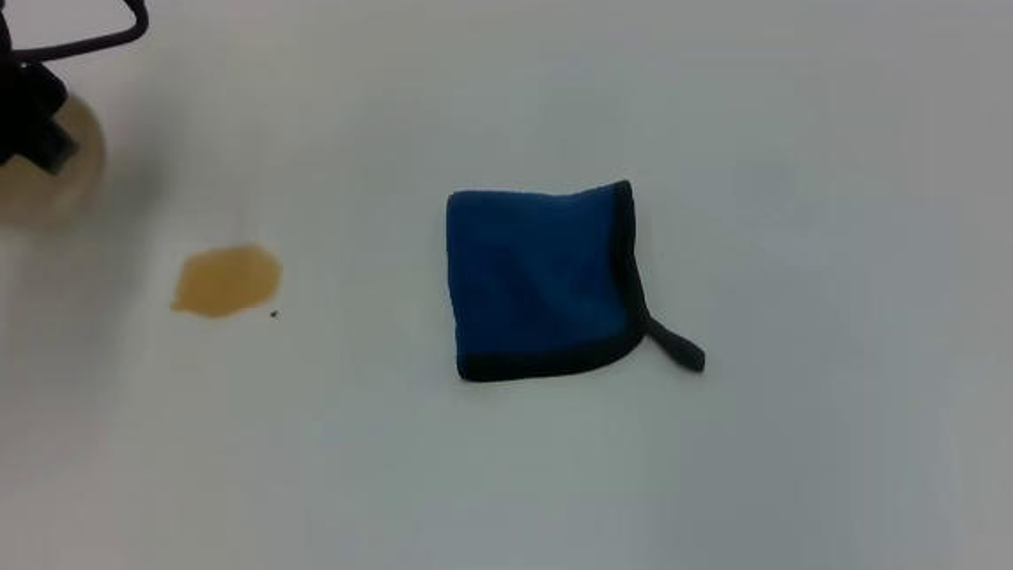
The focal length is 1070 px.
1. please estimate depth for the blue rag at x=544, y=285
About 58.1 cm from the camera.
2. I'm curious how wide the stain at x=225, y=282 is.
Something like 5.8 cm.
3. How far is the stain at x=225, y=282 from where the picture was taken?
It's 60.8 cm away.
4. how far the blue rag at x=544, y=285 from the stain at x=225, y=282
Around 18.1 cm.
